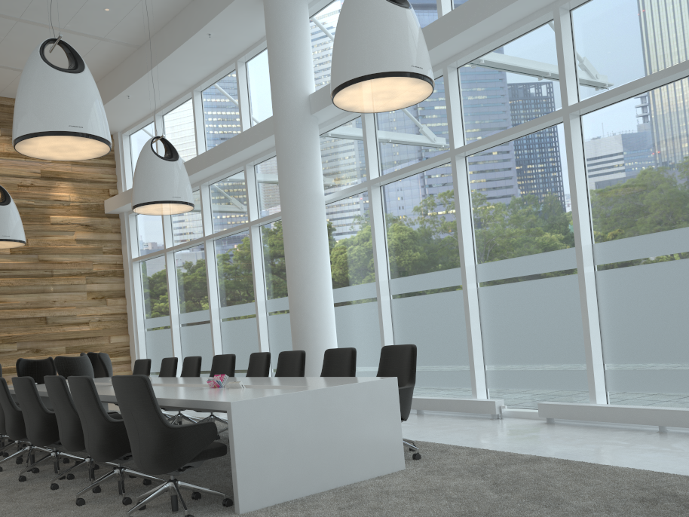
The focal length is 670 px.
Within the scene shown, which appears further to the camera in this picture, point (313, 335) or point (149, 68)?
point (149, 68)

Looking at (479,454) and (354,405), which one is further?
(479,454)

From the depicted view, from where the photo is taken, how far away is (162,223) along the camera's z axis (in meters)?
14.3

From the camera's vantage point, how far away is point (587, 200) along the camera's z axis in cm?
693

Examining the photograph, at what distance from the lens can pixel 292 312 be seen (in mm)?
9619

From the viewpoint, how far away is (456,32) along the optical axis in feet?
25.2

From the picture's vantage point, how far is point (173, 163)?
943cm

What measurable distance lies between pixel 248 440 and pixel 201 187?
9444mm

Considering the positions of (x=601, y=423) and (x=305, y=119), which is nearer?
(x=601, y=423)

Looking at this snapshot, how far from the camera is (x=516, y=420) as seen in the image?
7246 mm

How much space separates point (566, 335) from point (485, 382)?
1292mm

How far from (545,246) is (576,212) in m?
0.61

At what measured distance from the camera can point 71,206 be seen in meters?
14.9

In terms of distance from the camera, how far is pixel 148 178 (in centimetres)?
925

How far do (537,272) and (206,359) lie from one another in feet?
25.9

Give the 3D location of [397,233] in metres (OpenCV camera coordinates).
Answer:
(0.73, -0.34, 9.24)

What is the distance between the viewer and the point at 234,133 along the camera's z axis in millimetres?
12531

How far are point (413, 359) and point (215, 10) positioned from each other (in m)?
7.31

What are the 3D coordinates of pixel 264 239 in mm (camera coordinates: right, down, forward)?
(-1400, -333, 11804)

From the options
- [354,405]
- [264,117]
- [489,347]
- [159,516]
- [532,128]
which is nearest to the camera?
[159,516]

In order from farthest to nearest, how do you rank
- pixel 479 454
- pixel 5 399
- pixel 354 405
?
pixel 5 399 → pixel 479 454 → pixel 354 405

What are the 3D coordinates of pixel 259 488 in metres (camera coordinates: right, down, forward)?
(-0.56, 1.52, 4.30)

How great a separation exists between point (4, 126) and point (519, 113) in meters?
11.4
